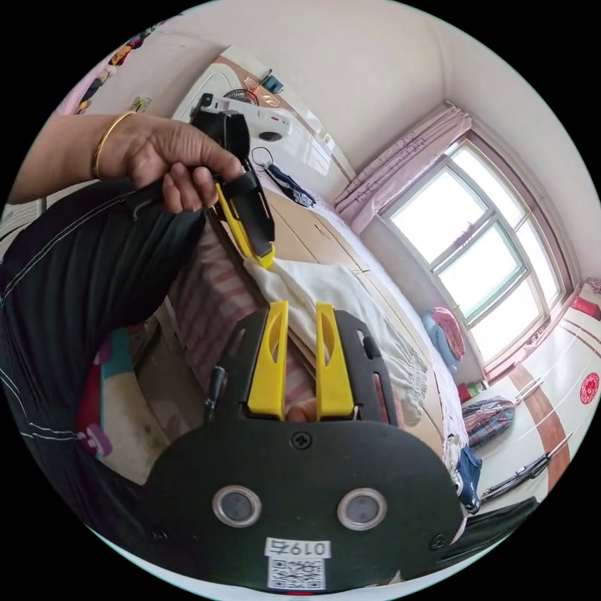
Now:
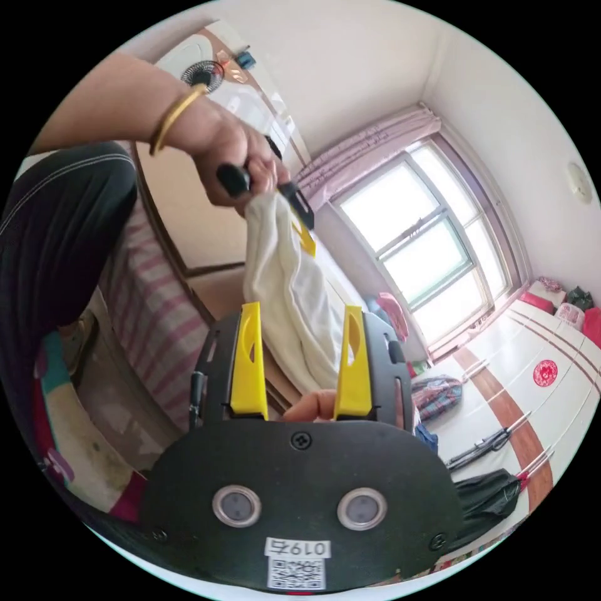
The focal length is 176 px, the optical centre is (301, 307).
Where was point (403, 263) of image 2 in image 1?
[458, 275]
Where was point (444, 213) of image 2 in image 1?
[494, 216]
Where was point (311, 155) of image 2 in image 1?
[355, 170]
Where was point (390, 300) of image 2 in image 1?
[446, 315]
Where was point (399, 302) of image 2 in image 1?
[456, 316]
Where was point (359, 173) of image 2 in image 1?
[404, 184]
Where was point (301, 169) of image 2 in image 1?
[347, 185]
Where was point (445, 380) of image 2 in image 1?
[499, 402]
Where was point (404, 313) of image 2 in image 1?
[461, 329]
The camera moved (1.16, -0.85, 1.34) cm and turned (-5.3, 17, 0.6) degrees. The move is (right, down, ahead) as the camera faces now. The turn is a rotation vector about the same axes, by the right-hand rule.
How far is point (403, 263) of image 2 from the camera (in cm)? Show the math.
Same point in image 1: (458, 275)
Lens distortion: too large to triangulate
Depth ≈ 267.9 cm
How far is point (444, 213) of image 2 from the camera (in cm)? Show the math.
Same point in image 1: (494, 216)
Lens distortion: too large to triangulate
Depth ≈ 220.8 cm
